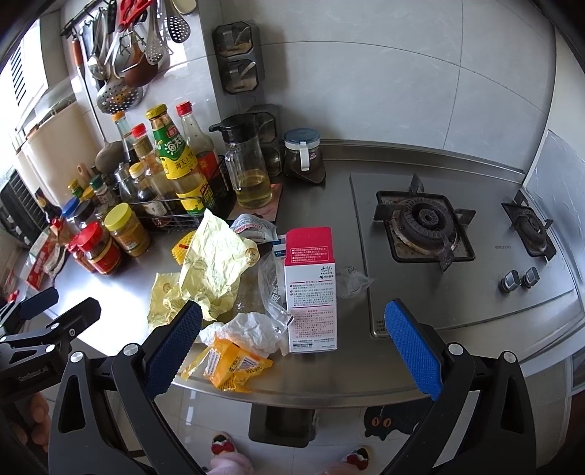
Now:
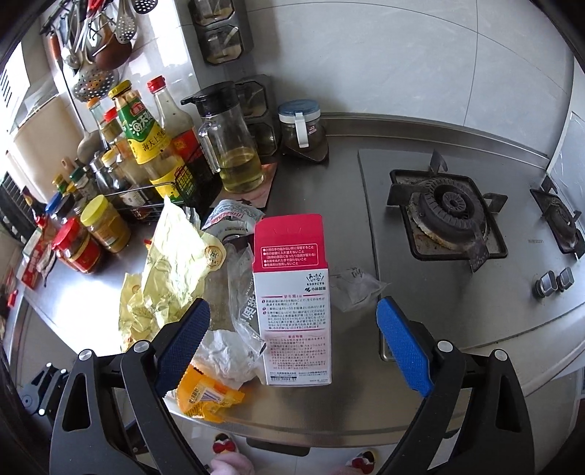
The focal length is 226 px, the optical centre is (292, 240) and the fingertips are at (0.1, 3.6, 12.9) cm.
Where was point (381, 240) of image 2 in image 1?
[368, 247]
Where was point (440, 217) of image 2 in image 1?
[416, 230]
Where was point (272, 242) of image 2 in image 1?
[298, 245]
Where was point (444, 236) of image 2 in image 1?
[419, 244]
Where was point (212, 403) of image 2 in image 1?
[244, 372]
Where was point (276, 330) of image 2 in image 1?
[299, 307]
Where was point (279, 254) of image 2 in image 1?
[302, 253]
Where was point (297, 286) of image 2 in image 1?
[314, 275]
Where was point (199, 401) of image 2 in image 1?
[238, 368]
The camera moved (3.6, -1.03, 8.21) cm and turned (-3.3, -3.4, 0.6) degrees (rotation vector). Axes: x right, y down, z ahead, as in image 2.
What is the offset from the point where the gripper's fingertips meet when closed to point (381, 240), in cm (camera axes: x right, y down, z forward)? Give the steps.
Same point in image 1: (368, 247)
Lens distortion: small
Corrected for the turn = (368, 247) rotated by (3.3, 3.4, -0.6) degrees = (383, 233)
Disparity in y = 233 - 240 = -7 px, too small to triangulate
Depth by eye ≈ 29.2 cm
Right of the camera ≈ 12.2 cm
Down from the camera ≈ 0.1 cm
Offset = (right, down, depth) - fingertips = (12.2, 0.1, 29.2) - (0.1, 3.6, 12.9) = (12.1, -3.5, 16.3) cm
Would the fingertips close on that exact spot? no
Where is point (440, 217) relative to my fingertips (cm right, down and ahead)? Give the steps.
Same point in image 1: (416, 230)
Lens distortion: too large to triangulate
Depth by eye ≈ 27.3 cm
Right of the camera ≈ 21.5 cm
Down from the camera ≈ -3.2 cm
Offset = (right, down, depth) - fingertips = (21.5, -3.2, 27.3) - (0.1, 3.6, 12.9) = (21.4, -6.8, 14.4) cm
Would the fingertips close on that exact spot? no
